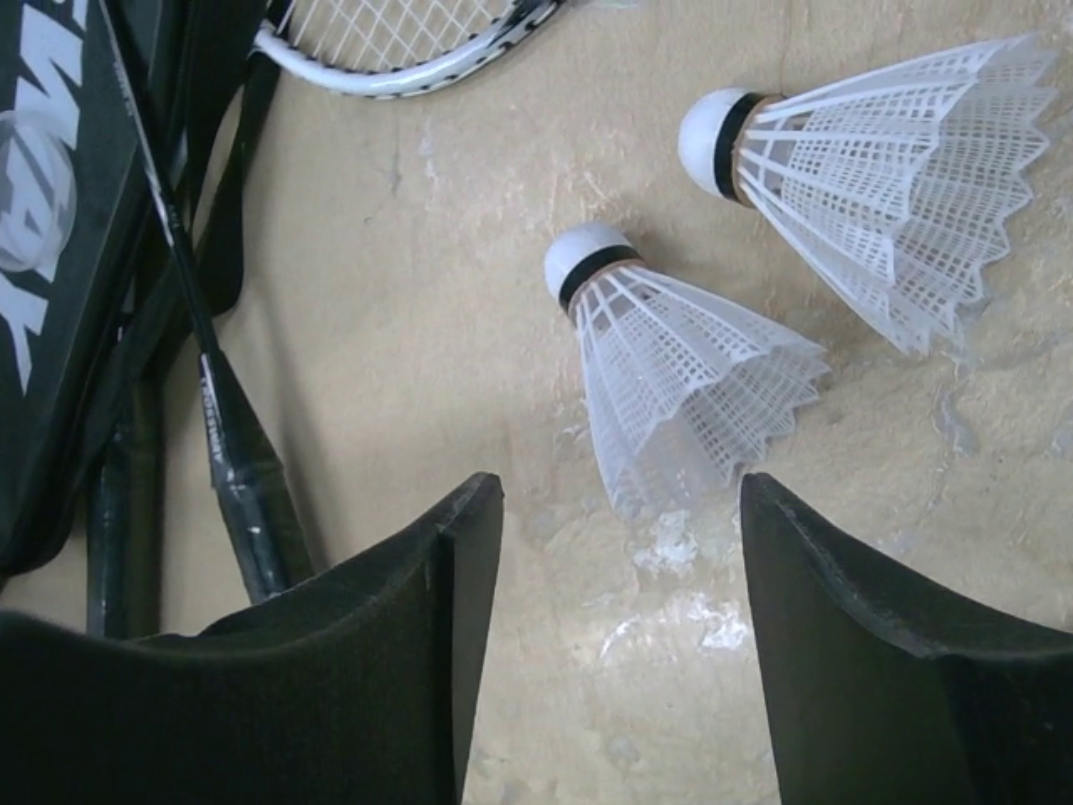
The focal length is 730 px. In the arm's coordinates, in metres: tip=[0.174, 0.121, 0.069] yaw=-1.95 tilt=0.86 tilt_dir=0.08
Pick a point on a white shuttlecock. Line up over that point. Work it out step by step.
White shuttlecock: pixel (701, 373)
Spot straight below the gripper: (731, 435)
Gap right in the image ≈ 0.008 m, ignoring height (the point only appears left of the landing spot because of the viewpoint)
Gap up in the image ≈ 0.023 m
Image right, in the arm's axes = (cos(yaw), sin(yaw)) = (cos(-1.95), sin(-1.95)) = (-0.370, -0.929)
Image up, in the arm's axes = (-sin(yaw), cos(yaw)) = (0.929, -0.370)
Move = gap right × image right + gap up × image up = 0.008 × (-0.370, -0.929) + 0.023 × (0.929, -0.370) = (0.018, -0.016) m
New position = tip + move = (0.174, 0.121) + (0.018, -0.016) = (0.192, 0.105) m
Length of the move = √(0.018² + (-0.016)²) = 0.024 m
Lined up before moving (within 0.02 m)? 0.024 ≥ 0.02, so no
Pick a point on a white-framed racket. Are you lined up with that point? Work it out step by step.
White-framed racket: pixel (376, 49)
Spot straight below the gripper: (731, 435)
Gap right in the image ≈ -0.120 m
Gap up in the image ≈ 0.121 m
Image right, in the arm's axes = (cos(yaw), sin(yaw)) = (cos(-1.95), sin(-1.95)) = (-0.370, -0.929)
Image up, in the arm's axes = (-sin(yaw), cos(yaw)) = (0.929, -0.370)
Move = gap right × image right + gap up × image up = -0.120 × (-0.370, -0.929) + 0.121 × (0.929, -0.370) = (0.157, 0.067) m
New position = tip + move = (0.174, 0.121) + (0.157, 0.067) = (0.331, 0.188) m
Length of the move = √(0.157² + 0.067²) = 0.171 m
Lined up (within 0.02 m)? 0.171 ≥ 0.02, so no
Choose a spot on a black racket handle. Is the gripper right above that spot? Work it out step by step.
Black racket handle: pixel (247, 470)
Spot straight below the gripper: (731, 435)
Gap right in the image ≈ -0.178 m
Gap up in the image ≈ -0.023 m
Image right, in the arm's axes = (cos(yaw), sin(yaw)) = (cos(-1.95), sin(-1.95)) = (-0.370, -0.929)
Image up, in the arm's axes = (-sin(yaw), cos(yaw)) = (0.929, -0.370)
Move = gap right × image right + gap up × image up = -0.178 × (-0.370, -0.929) + (-0.023) × (0.929, -0.370) = (0.044, 0.174) m
New position = tip + move = (0.174, 0.121) + (0.044, 0.174) = (0.218, 0.295) m
Length of the move = √(0.044² + 0.174²) = 0.179 m
Lined up (within 0.02 m)? 0.179 ≥ 0.02, so no
